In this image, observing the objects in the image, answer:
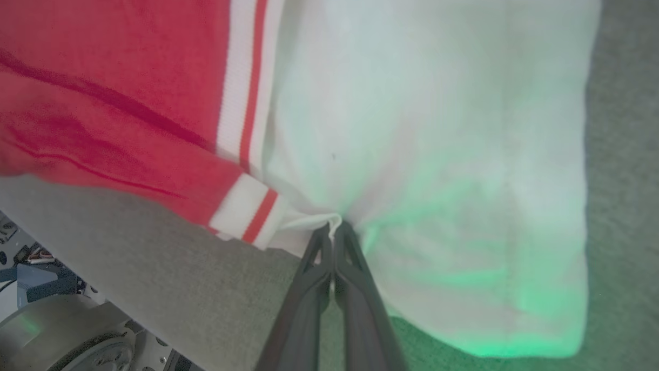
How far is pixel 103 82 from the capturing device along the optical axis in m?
0.100

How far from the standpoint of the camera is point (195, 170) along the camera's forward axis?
96mm

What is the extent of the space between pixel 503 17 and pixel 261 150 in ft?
0.285

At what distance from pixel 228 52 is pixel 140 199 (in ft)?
0.240

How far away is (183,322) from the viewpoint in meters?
0.114

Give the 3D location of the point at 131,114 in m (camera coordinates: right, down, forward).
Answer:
(-0.077, -0.028, 0.100)

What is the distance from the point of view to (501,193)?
3.30 inches

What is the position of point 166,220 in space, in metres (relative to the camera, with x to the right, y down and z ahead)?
(-0.069, 0.015, 0.111)

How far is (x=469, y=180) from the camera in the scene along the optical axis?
0.283ft

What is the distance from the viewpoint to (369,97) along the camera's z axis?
0.286 ft

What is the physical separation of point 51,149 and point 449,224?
15.8cm

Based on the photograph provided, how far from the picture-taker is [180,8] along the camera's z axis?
0.088 metres

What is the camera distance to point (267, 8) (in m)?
0.083

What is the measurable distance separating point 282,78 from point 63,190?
0.115m

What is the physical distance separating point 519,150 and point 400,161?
0.037 m

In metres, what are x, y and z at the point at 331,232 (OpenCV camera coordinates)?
(0.001, 0.016, 0.091)

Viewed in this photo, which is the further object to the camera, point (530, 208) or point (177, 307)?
point (177, 307)

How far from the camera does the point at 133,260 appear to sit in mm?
116

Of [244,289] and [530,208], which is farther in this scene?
[244,289]
